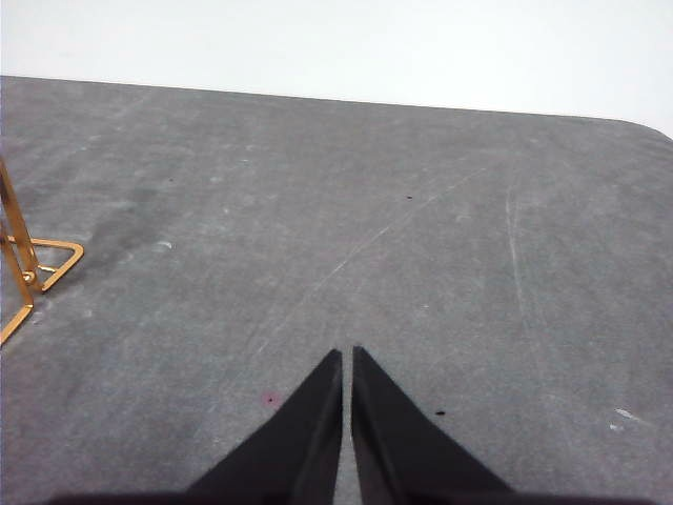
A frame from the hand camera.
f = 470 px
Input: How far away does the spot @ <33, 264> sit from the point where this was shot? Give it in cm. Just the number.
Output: 29.2
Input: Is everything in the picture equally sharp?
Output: No, the gripper up close is blurry
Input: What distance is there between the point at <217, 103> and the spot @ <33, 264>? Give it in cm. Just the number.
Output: 39.1
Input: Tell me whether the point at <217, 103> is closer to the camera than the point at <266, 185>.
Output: no
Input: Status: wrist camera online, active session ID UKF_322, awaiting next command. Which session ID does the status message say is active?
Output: The active session ID is UKF_322.
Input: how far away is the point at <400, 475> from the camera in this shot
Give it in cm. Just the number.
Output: 7.0
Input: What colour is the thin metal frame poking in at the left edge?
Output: Orange-gold
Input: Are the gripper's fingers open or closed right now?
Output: The two dark fingers look closed or nearly closed, with only a thin gap between their tips.
